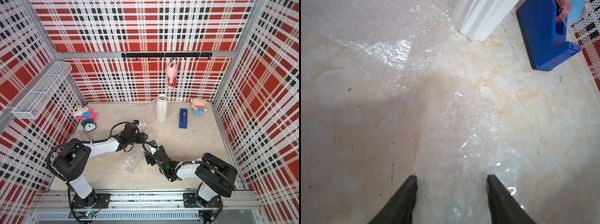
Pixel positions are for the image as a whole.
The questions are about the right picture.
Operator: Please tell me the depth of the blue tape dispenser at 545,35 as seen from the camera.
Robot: 24.7 centimetres.
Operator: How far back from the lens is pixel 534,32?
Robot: 26.4 centimetres.
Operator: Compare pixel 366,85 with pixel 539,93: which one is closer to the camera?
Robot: Pixel 366,85.
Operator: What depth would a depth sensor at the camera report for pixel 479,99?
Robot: 18.6 centimetres.
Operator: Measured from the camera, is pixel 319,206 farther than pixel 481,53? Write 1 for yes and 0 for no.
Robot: 0
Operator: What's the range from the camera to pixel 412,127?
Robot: 14.2 centimetres.
